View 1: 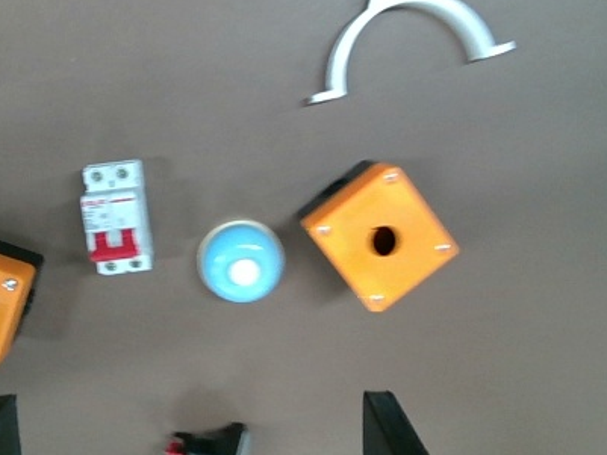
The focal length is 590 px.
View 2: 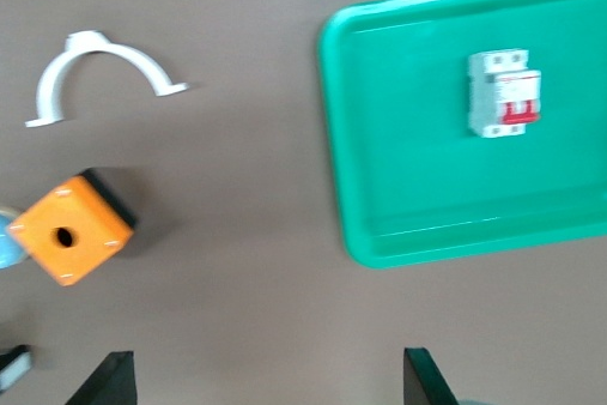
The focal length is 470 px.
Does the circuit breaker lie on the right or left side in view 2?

right

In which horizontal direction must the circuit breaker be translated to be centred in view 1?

right

